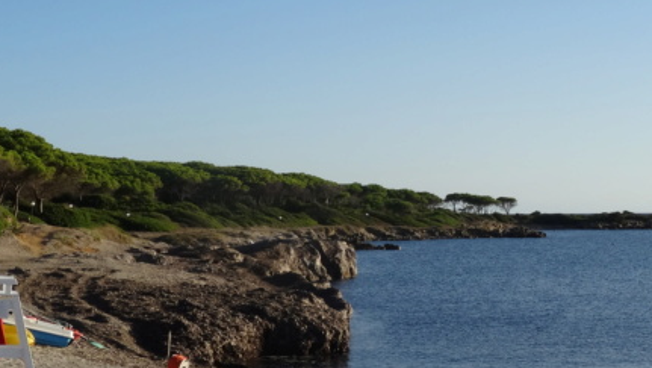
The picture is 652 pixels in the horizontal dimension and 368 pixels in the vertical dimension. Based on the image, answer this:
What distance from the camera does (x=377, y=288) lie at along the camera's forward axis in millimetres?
59041

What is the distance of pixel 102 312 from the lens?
94.5ft

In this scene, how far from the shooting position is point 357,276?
6926 cm

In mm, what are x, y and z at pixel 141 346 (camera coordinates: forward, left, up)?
(25894, 5108, -4482)

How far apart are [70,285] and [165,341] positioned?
902cm

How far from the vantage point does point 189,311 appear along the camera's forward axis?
29.3m

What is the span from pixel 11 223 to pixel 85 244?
16.6 ft

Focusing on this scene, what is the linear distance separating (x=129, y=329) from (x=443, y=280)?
4140 cm

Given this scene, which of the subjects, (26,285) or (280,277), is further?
(280,277)

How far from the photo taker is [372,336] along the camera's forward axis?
36.0 meters

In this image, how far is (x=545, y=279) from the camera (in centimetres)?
6885

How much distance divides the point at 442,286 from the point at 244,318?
3278cm

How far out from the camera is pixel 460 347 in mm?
33530

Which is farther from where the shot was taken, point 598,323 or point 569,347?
point 598,323

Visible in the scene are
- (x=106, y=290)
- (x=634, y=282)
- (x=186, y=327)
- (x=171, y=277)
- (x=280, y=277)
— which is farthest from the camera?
(x=634, y=282)

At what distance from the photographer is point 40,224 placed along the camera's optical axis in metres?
67.5

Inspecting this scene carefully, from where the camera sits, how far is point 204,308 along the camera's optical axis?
30012 mm

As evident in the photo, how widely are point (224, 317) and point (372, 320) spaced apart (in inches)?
542

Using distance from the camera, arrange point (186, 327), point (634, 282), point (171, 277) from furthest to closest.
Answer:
1. point (634, 282)
2. point (171, 277)
3. point (186, 327)

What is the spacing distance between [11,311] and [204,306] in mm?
15491

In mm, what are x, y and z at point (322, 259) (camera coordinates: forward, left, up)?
(65019, 225, -5213)

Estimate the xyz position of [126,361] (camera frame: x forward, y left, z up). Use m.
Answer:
(22.53, 4.81, -4.27)

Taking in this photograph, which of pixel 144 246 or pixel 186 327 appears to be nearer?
pixel 186 327
